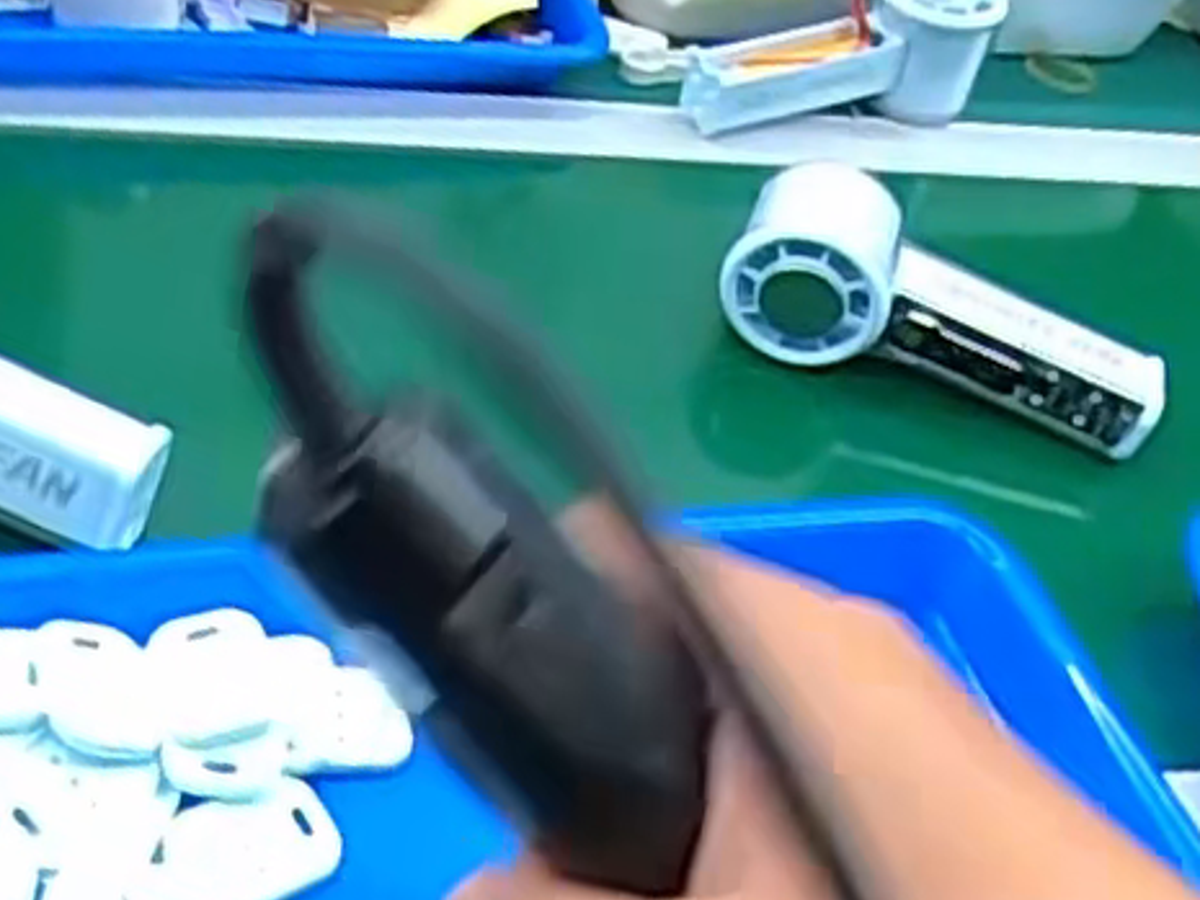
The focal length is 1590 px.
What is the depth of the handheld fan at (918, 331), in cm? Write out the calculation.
Endpoints: (724, 257), (1168, 386)
Real size ≈ 16.4 cm
Size in the image = sqrt((1168 - 724)^2 + (386 - 257)^2) = 462 px
Depth = focal length * real size / size in the image = 1590 * 16.4 / 462 = 56.4 cm
